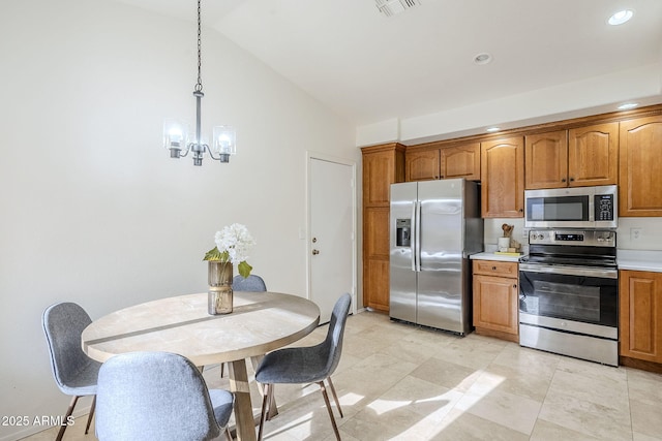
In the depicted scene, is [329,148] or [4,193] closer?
[4,193]

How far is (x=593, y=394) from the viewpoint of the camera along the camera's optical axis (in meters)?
2.43

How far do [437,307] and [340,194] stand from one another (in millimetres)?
1772

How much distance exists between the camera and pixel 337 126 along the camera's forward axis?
13.9 ft

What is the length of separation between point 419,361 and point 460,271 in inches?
43.8

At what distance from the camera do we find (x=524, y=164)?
360 centimetres

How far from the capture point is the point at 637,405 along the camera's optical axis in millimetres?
2285

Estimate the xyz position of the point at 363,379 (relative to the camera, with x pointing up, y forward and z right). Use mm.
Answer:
(-1287, 2676, 263)

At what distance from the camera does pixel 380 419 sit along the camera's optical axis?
84.8 inches

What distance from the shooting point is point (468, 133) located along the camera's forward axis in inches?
152

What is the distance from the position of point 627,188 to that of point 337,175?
9.53 feet

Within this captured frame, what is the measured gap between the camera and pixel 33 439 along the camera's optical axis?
2.00 meters

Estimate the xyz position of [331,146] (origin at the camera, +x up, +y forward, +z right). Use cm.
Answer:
(93, 413, 1)

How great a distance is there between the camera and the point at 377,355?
10.3 ft

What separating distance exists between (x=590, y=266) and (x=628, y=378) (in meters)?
0.92

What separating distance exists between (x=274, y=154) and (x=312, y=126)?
2.33ft

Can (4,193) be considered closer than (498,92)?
Yes

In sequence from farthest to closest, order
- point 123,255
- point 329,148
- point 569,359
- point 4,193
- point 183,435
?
point 329,148 → point 569,359 → point 123,255 → point 4,193 → point 183,435

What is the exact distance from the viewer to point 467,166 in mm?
4000

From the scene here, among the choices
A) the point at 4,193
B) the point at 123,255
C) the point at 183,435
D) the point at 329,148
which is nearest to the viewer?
the point at 183,435

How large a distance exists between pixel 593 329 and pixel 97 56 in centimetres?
454

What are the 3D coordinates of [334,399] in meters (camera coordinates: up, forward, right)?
(-1.20, 2.21, 0.02)
